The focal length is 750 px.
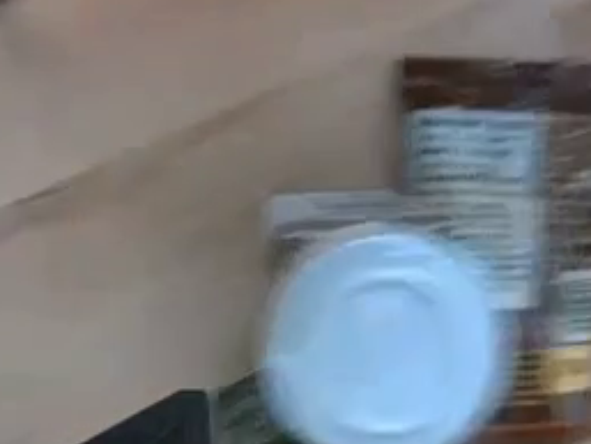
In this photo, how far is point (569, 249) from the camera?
9.25 inches

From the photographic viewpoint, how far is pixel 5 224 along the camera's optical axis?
0.23 metres

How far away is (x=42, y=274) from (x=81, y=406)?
0.04 m

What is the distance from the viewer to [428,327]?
0.13 m

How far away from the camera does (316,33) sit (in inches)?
9.07

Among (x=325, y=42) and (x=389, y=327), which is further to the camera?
(x=325, y=42)

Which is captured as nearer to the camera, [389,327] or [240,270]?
[389,327]

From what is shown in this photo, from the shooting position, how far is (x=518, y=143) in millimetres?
232

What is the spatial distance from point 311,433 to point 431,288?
0.03 metres

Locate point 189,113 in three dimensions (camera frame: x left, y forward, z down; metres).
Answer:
(0.032, 0.232, -0.032)

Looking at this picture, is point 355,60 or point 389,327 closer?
point 389,327

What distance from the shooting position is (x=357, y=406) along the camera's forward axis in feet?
0.44

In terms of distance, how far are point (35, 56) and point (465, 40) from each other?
129 mm

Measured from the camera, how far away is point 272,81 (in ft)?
0.76

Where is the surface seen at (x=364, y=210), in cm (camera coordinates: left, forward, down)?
(-2.2, 23.8, -0.3)

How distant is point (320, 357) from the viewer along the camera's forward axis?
0.13 m

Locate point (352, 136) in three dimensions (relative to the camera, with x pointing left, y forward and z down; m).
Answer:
(-0.018, 0.235, -0.026)

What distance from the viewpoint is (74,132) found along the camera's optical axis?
23.1cm

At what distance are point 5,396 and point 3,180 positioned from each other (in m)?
0.07

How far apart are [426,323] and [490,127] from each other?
114 millimetres

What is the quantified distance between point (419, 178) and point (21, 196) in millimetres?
122
